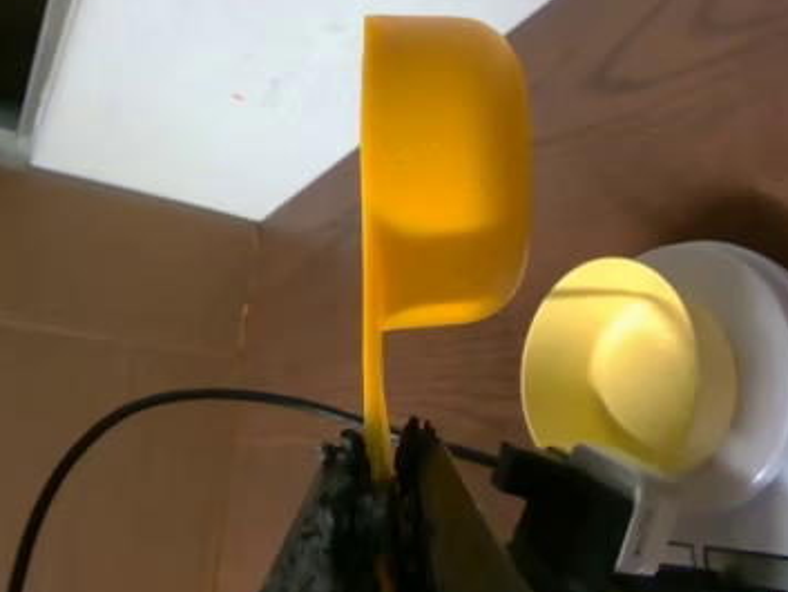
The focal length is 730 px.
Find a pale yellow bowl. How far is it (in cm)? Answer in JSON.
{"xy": [628, 356], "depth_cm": 40.4}
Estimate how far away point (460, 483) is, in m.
0.078
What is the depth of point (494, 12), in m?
0.635
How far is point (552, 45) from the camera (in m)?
0.597
